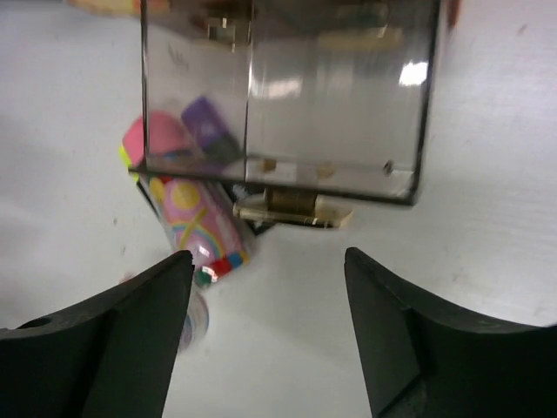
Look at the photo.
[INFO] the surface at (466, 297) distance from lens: 8.0 inches
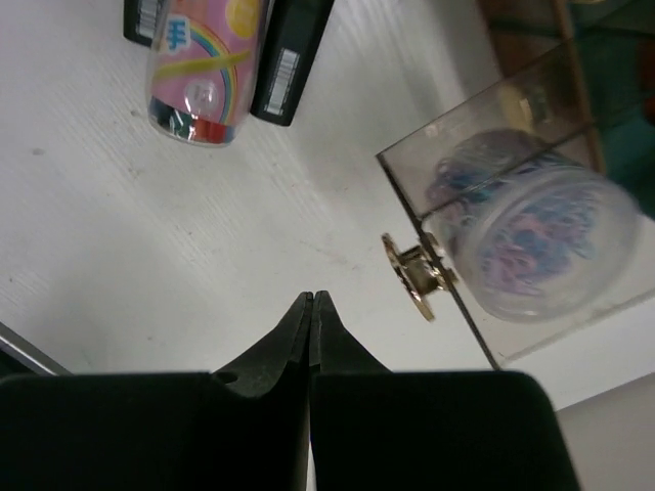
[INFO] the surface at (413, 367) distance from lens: 14.2 inches
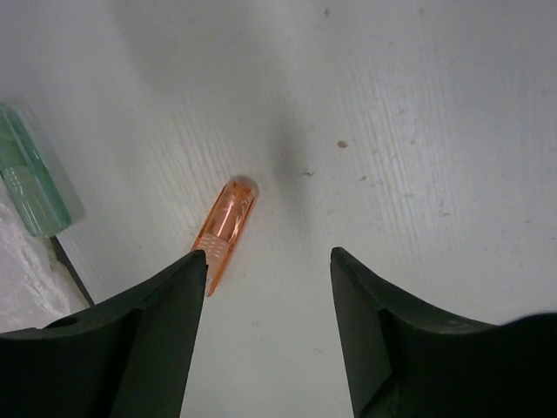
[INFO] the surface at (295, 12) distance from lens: 7.1 inches
